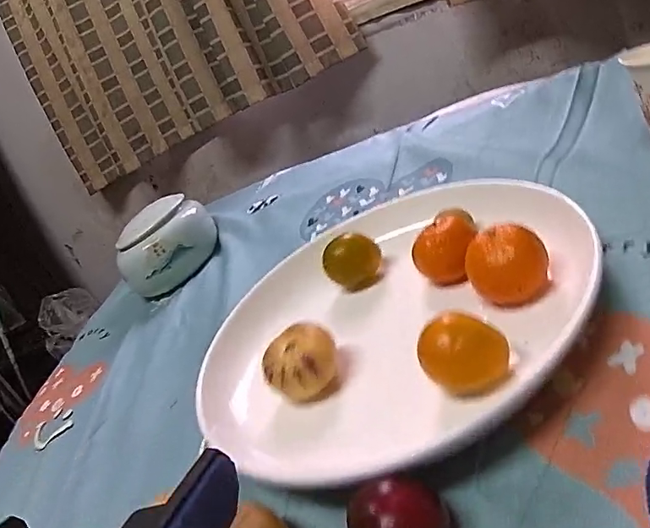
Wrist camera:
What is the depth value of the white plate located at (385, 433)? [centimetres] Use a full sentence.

Relative to the camera, the white plate located at (385, 433) sits at a depth of 24.6 centimetres.

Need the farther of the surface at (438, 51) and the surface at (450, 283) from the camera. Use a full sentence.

Between the surface at (438, 51) and the surface at (450, 283), the one lying at greater depth is the surface at (438, 51).

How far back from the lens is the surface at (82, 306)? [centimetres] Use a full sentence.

Measured from the camera, the surface at (82, 306) is 125.1 centimetres away.

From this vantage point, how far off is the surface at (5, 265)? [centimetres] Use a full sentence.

The z-distance from the camera to the surface at (5, 265) is 151.0 centimetres.

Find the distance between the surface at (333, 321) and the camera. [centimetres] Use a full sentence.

The surface at (333, 321) is at a depth of 36.0 centimetres.

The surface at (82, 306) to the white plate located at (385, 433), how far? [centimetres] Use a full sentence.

The segment joining the surface at (82, 306) and the white plate located at (385, 433) has a length of 120.6 centimetres.

